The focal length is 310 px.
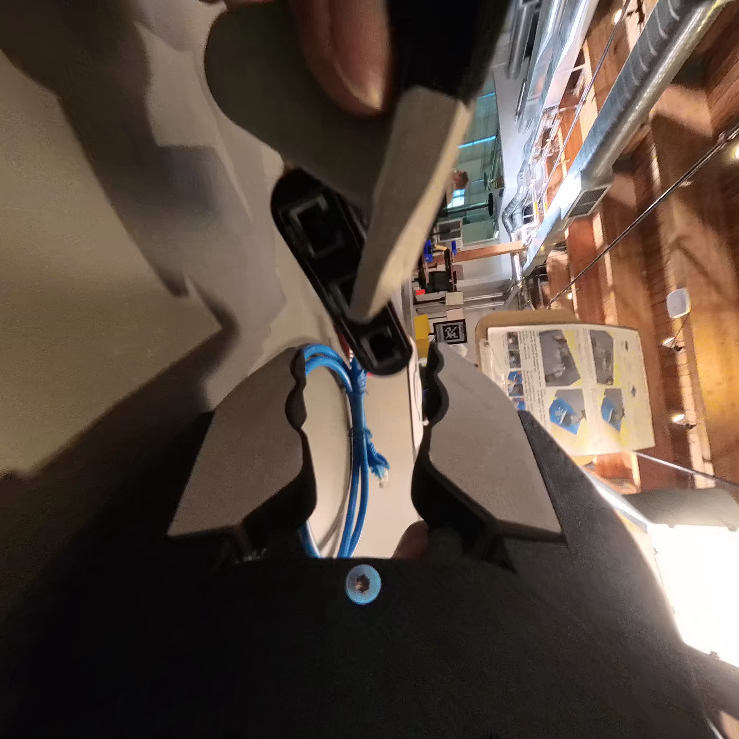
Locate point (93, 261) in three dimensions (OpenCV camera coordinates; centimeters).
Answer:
(-7.2, -2.8, 8.1)

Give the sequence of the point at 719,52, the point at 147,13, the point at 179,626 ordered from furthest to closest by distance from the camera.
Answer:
the point at 719,52
the point at 147,13
the point at 179,626

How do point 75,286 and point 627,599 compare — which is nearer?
point 627,599

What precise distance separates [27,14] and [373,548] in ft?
1.15

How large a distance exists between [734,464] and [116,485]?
4.23 m

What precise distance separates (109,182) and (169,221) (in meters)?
0.02

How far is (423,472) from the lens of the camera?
2.88 inches

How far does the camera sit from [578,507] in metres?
0.07

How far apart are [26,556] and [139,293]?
67mm

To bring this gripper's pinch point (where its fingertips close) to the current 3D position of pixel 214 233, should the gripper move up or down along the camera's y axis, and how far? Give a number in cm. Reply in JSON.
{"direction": "up", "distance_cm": 4.7}

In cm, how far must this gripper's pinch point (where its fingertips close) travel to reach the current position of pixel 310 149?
8.5

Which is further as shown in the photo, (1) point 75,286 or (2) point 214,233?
(2) point 214,233

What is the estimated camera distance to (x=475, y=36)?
5.9 cm

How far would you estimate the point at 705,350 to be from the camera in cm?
279.6

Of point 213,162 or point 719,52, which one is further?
point 719,52

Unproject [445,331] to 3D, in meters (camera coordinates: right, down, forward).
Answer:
(0.755, -0.371, 3.066)

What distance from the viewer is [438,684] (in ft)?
0.13

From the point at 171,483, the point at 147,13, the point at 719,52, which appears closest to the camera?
the point at 171,483

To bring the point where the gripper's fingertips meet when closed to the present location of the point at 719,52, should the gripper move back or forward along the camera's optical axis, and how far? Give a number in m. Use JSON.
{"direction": "forward", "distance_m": 2.601}

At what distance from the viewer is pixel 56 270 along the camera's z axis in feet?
0.24

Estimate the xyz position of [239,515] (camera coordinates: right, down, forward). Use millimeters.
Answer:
(-27, 30, 64)

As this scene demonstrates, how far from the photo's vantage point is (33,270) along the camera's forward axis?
69mm

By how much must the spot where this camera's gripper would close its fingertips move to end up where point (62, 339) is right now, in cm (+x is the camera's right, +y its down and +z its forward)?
(-7.1, 0.1, -7.1)

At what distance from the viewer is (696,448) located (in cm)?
332.9

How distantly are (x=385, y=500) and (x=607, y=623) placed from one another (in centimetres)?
32.4

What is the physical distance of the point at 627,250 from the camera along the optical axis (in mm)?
4087

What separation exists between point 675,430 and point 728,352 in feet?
4.33
